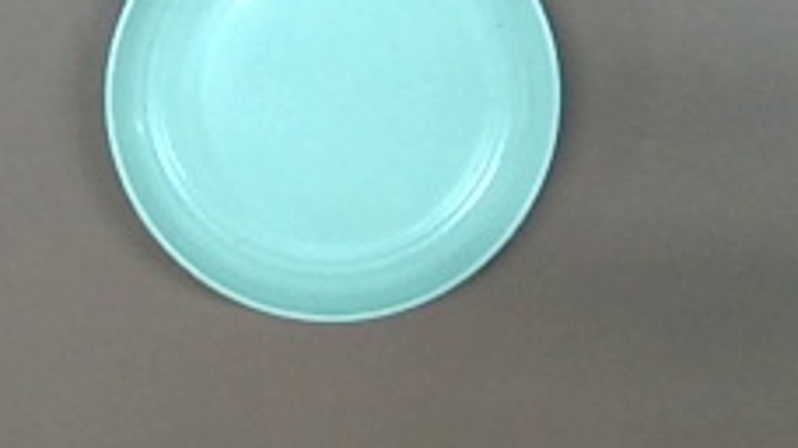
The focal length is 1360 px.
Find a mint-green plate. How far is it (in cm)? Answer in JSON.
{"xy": [330, 96], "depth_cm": 61.4}
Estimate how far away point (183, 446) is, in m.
0.643
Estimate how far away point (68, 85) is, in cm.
62.3
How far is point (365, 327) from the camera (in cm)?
63.2
